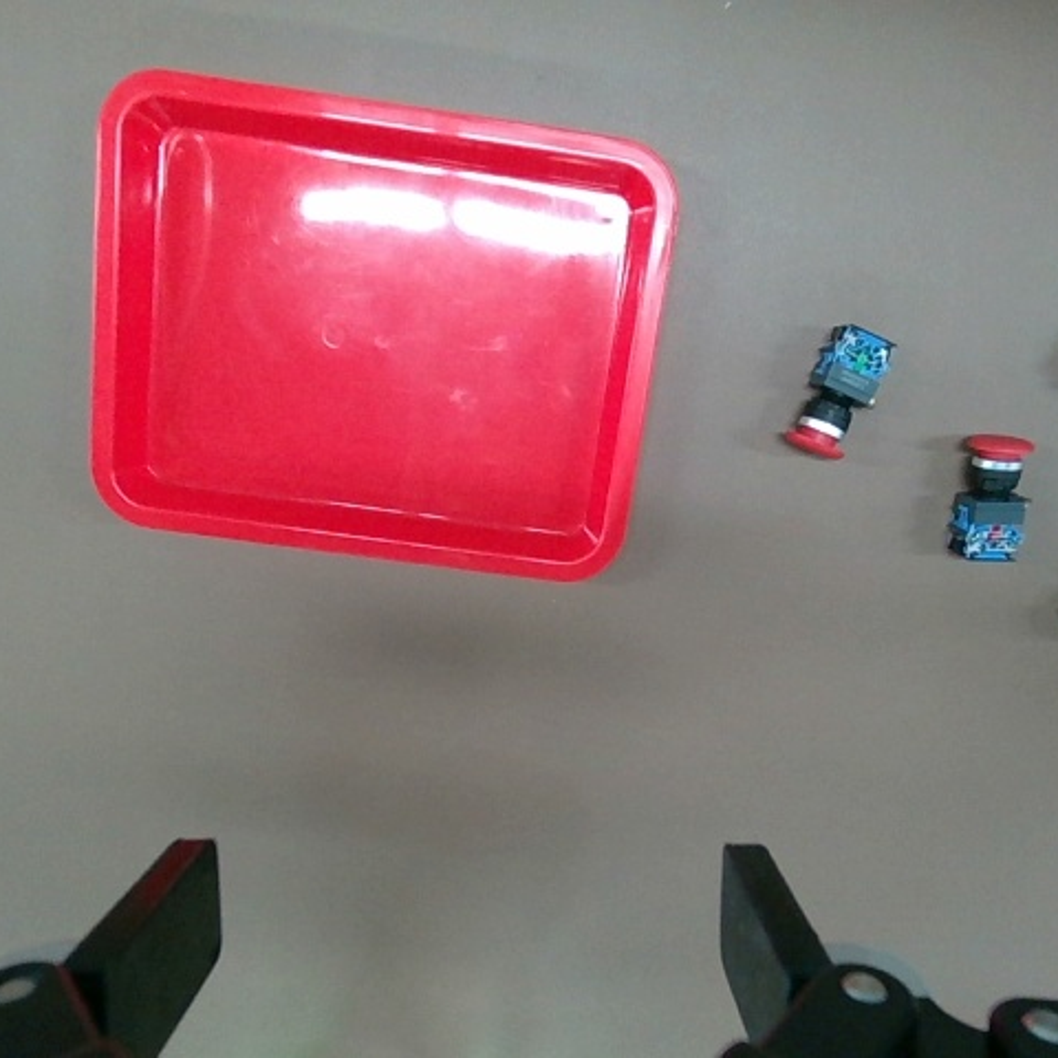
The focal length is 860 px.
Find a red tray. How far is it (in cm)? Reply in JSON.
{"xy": [375, 314], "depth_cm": 52.8}
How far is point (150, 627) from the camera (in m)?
0.57
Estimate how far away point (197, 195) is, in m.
0.51
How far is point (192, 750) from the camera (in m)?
0.59
